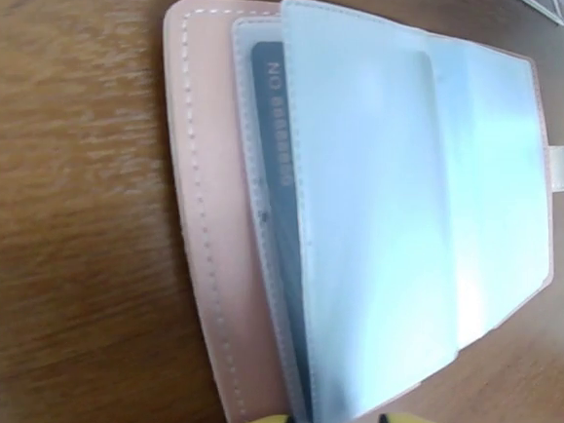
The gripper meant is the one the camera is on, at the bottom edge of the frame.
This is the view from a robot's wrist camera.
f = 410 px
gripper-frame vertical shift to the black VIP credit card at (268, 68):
Up: 75 millimeters.
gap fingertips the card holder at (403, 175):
63 millimeters.
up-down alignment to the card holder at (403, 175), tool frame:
Up: 46 millimeters.
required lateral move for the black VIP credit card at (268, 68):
Left.
